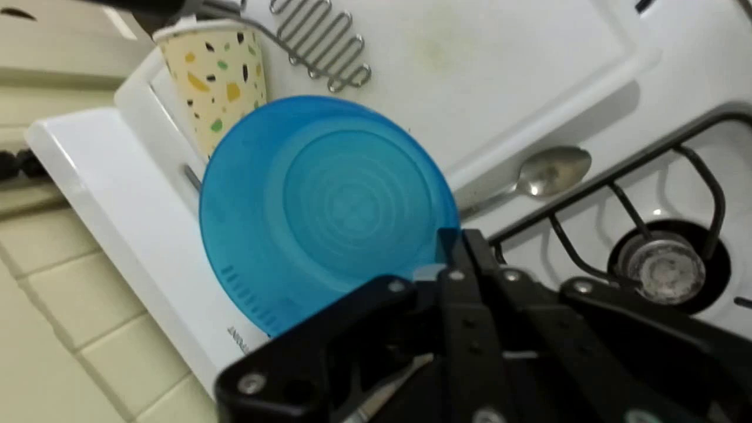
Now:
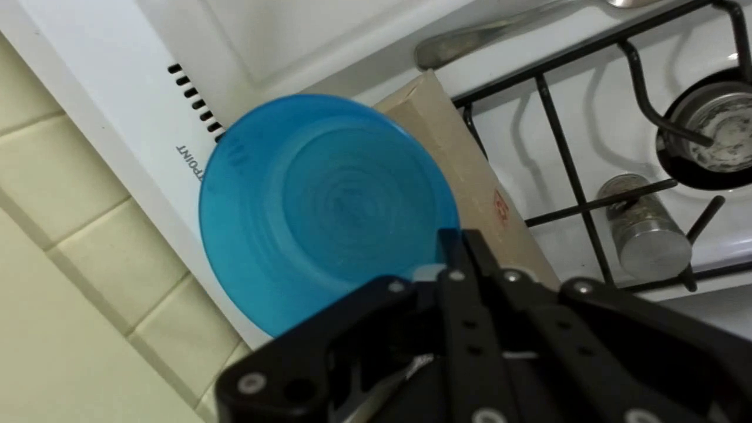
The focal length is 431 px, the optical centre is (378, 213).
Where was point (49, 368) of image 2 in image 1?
out of view
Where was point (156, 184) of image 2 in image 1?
[213, 362]
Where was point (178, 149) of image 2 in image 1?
[230, 331]
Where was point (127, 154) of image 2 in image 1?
[192, 340]
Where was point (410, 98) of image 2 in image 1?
hidden
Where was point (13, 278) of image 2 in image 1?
out of view
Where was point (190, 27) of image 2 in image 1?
hidden
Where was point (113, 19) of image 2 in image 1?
[188, 243]
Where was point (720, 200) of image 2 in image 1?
hidden
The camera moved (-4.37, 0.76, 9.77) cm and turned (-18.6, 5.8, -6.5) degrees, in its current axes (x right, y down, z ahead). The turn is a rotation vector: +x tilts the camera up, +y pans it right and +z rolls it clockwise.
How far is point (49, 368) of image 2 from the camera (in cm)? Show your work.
Match in image 1: out of view, so can't triangulate
Estimated depth ≈ 26.8 cm
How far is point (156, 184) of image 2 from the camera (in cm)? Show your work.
Match in image 1: (213, 362)
Lens distortion: small
Corrected for the turn = (213, 362) rotated by (18.6, -5.8, 6.5) degrees = (162, 198)
Shift in y = 198 − 184 = 14 px
Pixels from centre = 198 − 213 = -15 px
Depth = (focal length × move down − pixels from centre × move ahead) / shift = (431 × 0.76 − (-15) × 9.77) / 14 = (327.56 − (-146.55)) / 14 = 474.11 / 14 = 33.9 cm
